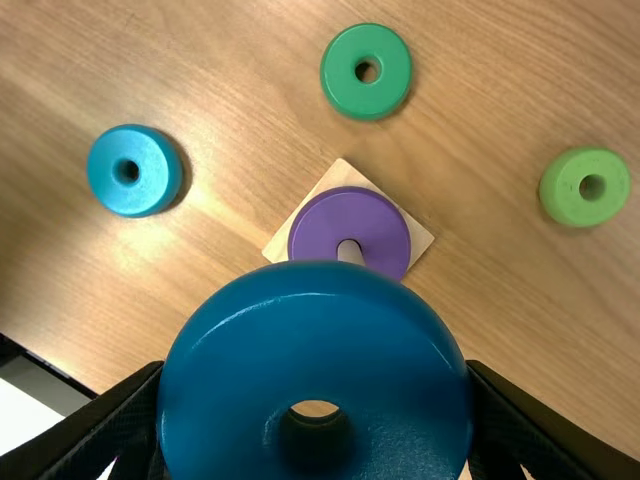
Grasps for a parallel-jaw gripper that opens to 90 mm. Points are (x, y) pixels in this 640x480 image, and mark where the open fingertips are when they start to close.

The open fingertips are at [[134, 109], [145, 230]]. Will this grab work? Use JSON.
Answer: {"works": true}

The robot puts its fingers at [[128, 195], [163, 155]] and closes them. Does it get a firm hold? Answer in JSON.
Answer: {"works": false, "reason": "too_narrow"}

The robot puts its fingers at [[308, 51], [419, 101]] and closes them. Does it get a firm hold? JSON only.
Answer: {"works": true}

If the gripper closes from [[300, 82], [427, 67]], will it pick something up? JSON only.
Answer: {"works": true}

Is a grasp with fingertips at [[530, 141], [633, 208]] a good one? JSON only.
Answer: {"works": true}

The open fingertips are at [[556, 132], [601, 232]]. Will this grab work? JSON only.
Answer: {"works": true}

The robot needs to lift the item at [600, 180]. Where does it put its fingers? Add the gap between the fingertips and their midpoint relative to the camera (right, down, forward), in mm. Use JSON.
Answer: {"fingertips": [[565, 239], [586, 131]], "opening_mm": 74, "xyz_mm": [179, -38, 263]}

